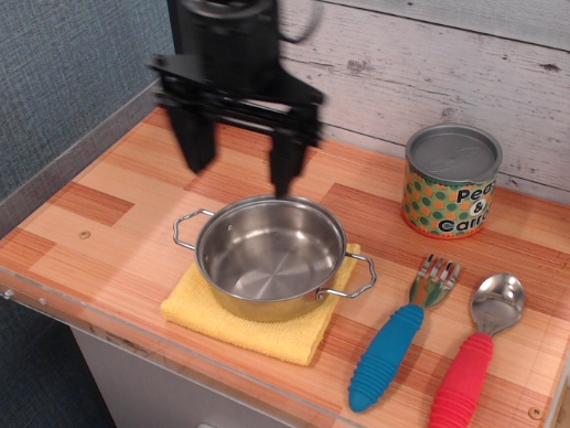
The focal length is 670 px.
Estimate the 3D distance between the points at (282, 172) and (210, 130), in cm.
6.3
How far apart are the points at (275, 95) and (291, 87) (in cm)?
1.1
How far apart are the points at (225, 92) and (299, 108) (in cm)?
4.0
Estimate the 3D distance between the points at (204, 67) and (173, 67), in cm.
2.9
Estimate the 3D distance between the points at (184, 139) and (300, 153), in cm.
6.8
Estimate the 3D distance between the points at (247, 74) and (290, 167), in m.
0.057
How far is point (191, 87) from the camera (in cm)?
38.4
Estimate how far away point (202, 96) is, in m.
0.385
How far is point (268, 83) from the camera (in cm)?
36.2
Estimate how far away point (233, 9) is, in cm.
32.3
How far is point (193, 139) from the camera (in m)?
0.394
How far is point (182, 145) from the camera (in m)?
0.394
